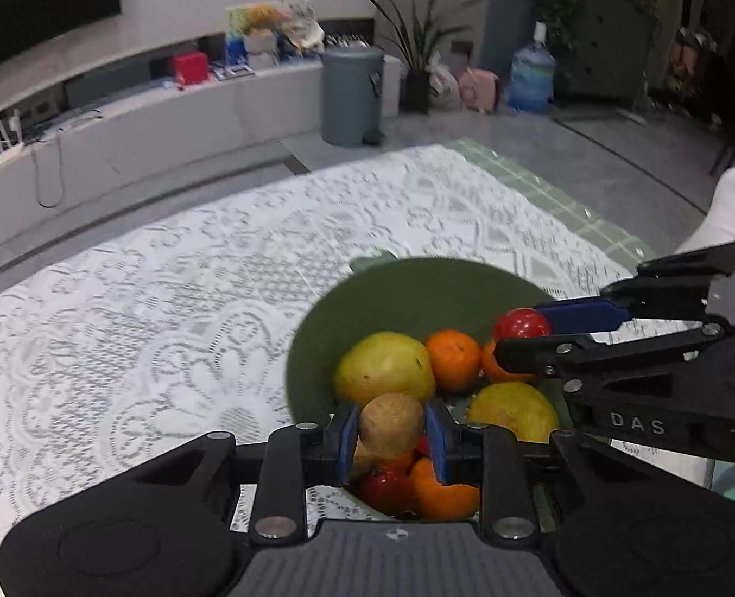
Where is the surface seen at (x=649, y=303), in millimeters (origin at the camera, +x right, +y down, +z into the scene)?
(131, 1, 156)

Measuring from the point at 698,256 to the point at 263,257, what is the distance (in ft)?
1.254

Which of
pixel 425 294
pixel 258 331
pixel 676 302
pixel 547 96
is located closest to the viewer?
pixel 676 302

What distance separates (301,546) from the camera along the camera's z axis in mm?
55

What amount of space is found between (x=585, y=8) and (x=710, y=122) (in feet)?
9.909

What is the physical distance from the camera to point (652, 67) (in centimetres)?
289.7

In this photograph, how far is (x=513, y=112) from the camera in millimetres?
2111

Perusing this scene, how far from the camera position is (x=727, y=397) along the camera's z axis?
0.075 meters

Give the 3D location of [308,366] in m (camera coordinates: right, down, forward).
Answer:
(-0.036, 0.041, 0.242)

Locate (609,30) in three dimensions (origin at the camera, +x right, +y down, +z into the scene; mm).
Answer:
(1676, -1959, 2034)

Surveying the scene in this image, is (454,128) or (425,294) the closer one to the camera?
(425,294)

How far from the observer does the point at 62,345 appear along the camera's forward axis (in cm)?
32.3

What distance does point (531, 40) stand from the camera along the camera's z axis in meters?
2.085

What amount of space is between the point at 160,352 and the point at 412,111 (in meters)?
1.940

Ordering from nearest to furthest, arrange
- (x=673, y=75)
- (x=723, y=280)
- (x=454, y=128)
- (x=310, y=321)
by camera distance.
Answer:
1. (x=723, y=280)
2. (x=310, y=321)
3. (x=454, y=128)
4. (x=673, y=75)

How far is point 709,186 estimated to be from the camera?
1.766 metres

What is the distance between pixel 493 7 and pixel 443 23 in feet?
1.292

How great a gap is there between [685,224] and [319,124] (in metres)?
1.709

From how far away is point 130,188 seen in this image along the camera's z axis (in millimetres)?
1392

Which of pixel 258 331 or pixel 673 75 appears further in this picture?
pixel 673 75

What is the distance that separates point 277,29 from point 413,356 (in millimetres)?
1784

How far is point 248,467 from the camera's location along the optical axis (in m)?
0.094

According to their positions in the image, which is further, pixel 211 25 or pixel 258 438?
pixel 211 25
